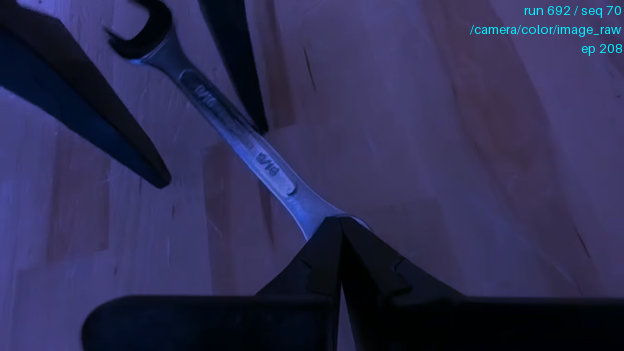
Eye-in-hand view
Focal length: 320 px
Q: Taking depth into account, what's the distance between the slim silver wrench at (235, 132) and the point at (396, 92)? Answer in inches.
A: Around 2 inches.
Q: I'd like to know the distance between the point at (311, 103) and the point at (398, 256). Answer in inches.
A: Around 2 inches.
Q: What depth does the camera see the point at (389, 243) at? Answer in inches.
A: Around 4 inches.
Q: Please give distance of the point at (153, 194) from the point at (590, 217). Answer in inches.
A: Around 5 inches.
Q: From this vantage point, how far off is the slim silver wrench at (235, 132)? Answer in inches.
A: Around 4 inches.
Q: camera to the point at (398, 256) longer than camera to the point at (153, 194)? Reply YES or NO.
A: NO.
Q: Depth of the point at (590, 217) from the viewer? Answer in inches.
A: Around 3 inches.
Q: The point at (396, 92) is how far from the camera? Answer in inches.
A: Around 4 inches.
